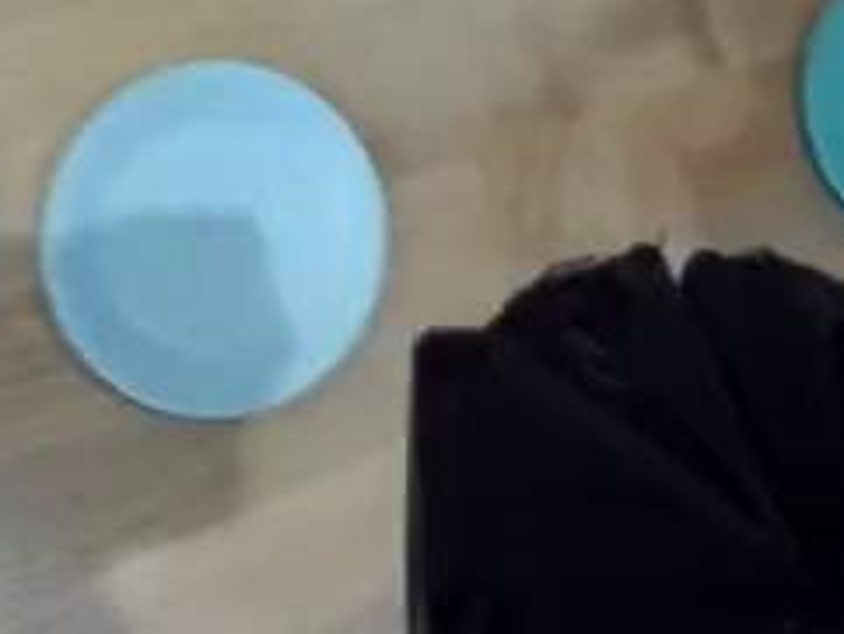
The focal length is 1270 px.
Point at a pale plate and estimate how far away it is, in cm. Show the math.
Position in the image: (211, 236)
Endpoints: (211, 61), (211, 418)
Apparent span = 418 - 61 = 357 px
Real span: about 11.5 cm
Distance = focal length * real span / apparent span = 1270 * 11.5 / 357 = 40.9 cm
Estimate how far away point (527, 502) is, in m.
0.138
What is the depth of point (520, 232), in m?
0.469
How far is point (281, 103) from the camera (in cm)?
42.2
